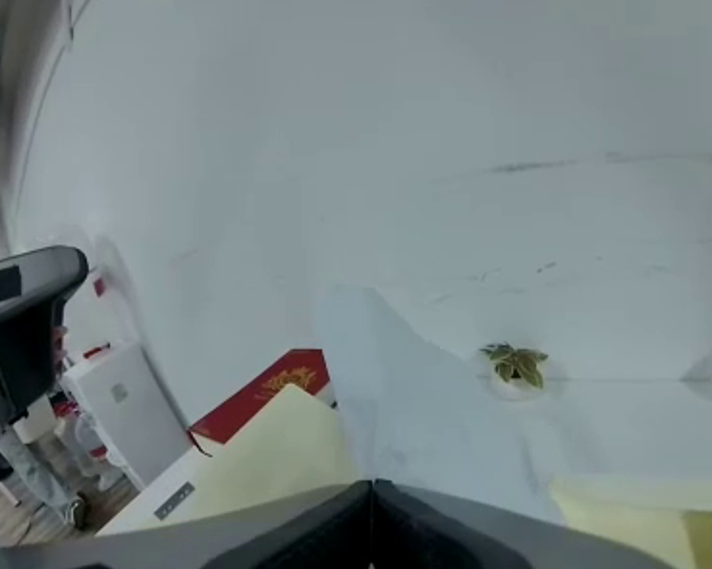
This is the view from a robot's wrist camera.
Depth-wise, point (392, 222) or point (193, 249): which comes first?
point (392, 222)
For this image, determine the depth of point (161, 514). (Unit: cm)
16
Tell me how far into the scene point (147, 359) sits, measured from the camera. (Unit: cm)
97
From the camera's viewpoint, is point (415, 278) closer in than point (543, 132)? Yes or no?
No.
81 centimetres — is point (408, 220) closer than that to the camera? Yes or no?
Yes.
